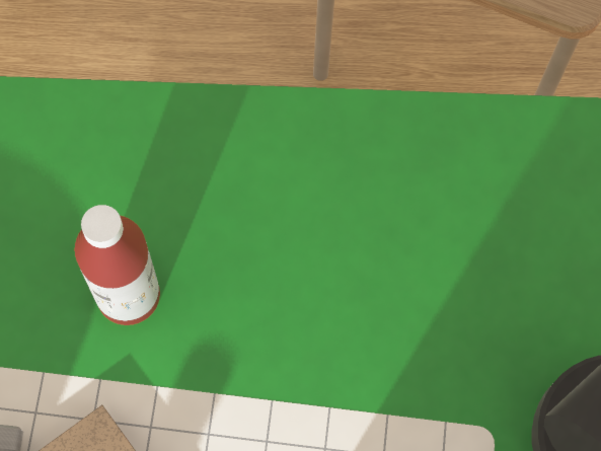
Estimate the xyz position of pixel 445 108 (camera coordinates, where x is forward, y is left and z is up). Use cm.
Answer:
(115.3, -13.7, 11.0)

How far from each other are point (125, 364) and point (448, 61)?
130.2cm

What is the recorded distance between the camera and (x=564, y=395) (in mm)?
1022

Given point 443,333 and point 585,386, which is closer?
point 585,386

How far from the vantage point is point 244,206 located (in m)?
1.11

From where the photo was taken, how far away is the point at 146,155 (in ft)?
3.71

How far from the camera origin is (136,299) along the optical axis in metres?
1.01

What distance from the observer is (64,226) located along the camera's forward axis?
1104 millimetres

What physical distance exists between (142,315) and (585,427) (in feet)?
1.28

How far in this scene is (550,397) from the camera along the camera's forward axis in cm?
102.1

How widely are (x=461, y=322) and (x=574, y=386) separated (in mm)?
114

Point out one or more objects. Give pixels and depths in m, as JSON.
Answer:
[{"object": "bottle", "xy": [117, 266], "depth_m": 0.945}, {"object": "plug", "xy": [5, 443], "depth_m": 1.014}]

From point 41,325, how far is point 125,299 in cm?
11.2

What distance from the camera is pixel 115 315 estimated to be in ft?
3.44

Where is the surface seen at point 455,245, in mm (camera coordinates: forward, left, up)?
(1105, -141, -18)

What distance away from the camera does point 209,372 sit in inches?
41.69

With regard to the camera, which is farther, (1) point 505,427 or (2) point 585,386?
(1) point 505,427
